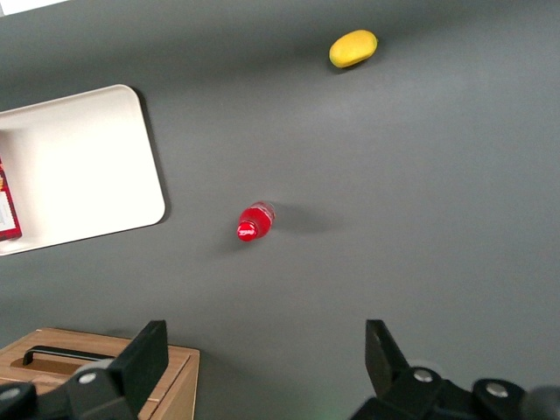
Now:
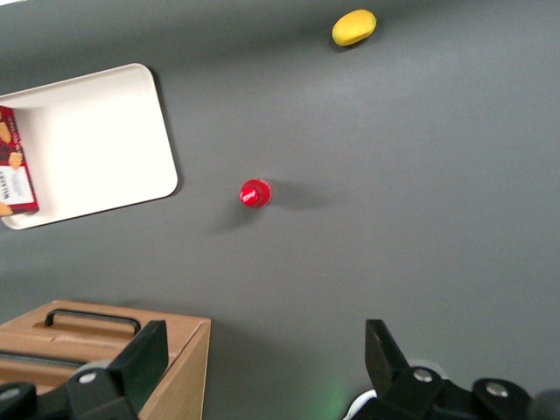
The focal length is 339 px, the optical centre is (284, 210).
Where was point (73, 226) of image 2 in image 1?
[56, 253]
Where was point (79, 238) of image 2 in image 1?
[63, 265]
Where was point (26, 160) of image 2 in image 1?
[7, 184]
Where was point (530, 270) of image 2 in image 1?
[537, 306]
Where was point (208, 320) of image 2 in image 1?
[197, 352]
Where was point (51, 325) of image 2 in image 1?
[29, 363]
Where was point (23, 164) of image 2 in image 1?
[4, 188]
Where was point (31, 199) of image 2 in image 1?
[12, 226]
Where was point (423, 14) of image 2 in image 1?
[428, 33]
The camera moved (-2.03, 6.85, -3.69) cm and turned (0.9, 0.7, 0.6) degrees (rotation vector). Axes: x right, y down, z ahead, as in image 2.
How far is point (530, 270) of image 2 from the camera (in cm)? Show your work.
In image 1: (537, 306)
Lens distortion: small
Without the rotation = (537, 306) rotated by (-0.9, -0.7, -0.6) degrees = (533, 308)
Disparity in y = 308 - 270 = 38 px
Pixels from centre = 308 - 210 = 98 px
Depth = (focal length × move down - pixels from centre × move ahead) / disparity = (339 × 6.85 - 98 × (-3.69)) / 38 = (2322.15 - (-361.62)) / 38 = 2683.77 / 38 = 70.6 cm
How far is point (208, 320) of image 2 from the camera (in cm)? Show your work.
In image 1: (197, 352)
Lens distortion: small
Without the rotation = (197, 352) rotated by (-0.9, -0.7, -0.6) degrees = (194, 360)
Disparity in y = 360 - 320 = 40 px
Pixels from centre = 360 - 210 = 150 px
Depth = (focal length × move down - pixels from centre × move ahead) / disparity = (339 × 6.85 - 150 × (-3.69)) / 40 = (2322.15 - (-553.5)) / 40 = 2875.65 / 40 = 71.9 cm
